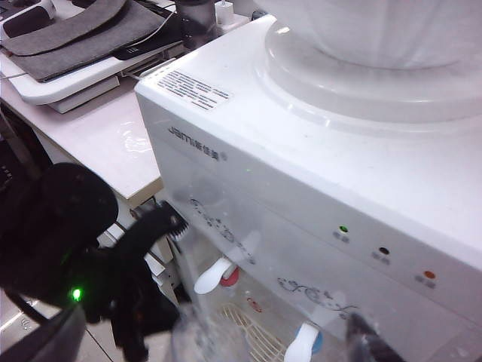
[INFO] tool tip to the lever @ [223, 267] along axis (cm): 18
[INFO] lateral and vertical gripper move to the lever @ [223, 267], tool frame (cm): 2 to the left / 17 down
